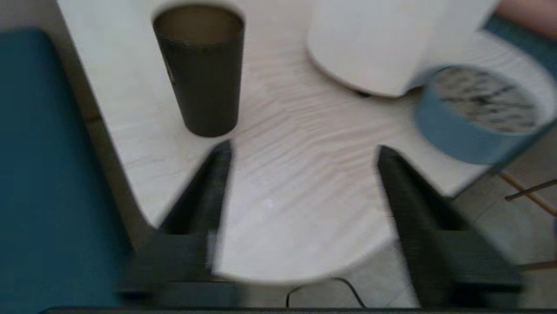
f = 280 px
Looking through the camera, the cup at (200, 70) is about 24.8 centimetres away.
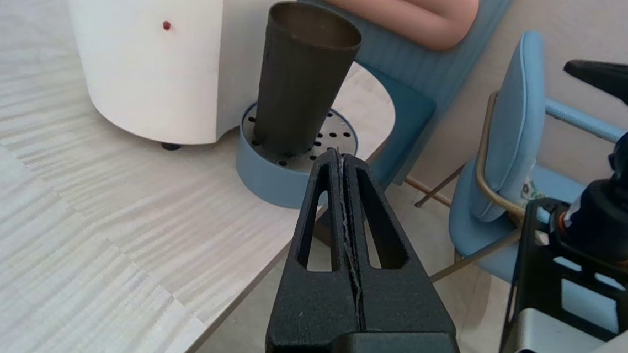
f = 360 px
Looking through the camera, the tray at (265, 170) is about 33.8 centimetres away.
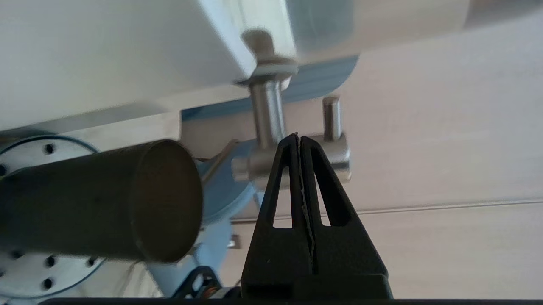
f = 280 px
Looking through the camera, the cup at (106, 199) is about 15.4 centimetres away.
